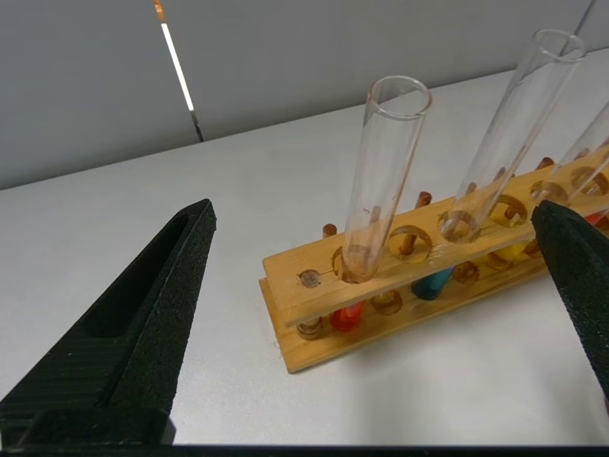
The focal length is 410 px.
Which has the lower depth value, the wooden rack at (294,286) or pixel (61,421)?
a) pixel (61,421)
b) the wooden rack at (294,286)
a) pixel (61,421)
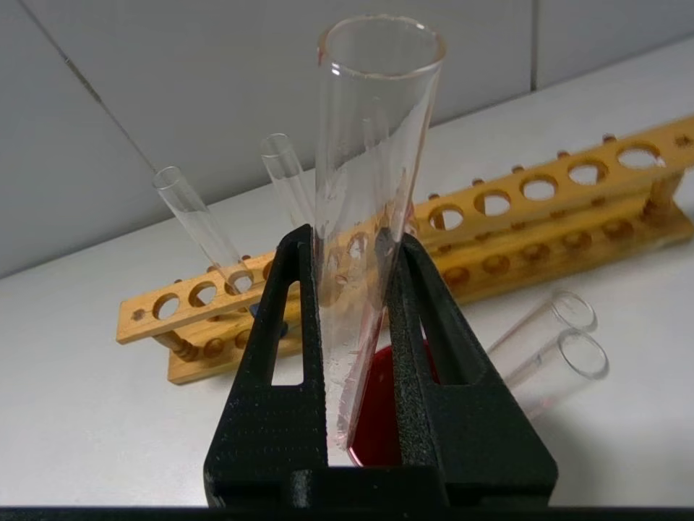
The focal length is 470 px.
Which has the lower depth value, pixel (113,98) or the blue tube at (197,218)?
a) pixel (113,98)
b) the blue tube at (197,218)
b) the blue tube at (197,218)
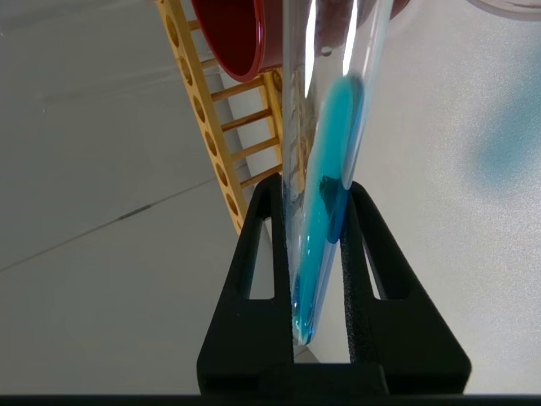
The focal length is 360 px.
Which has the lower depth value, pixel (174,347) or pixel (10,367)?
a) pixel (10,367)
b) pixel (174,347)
a) pixel (10,367)
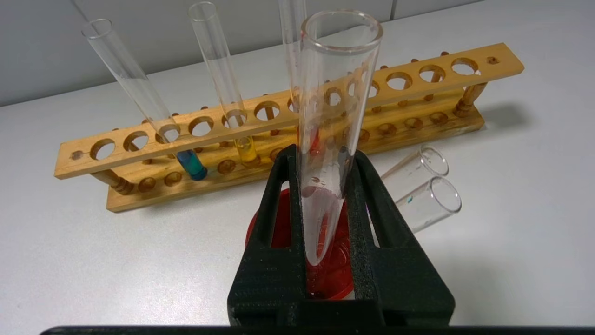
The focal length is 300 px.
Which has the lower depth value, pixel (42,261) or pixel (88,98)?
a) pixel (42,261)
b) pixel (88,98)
a) pixel (42,261)
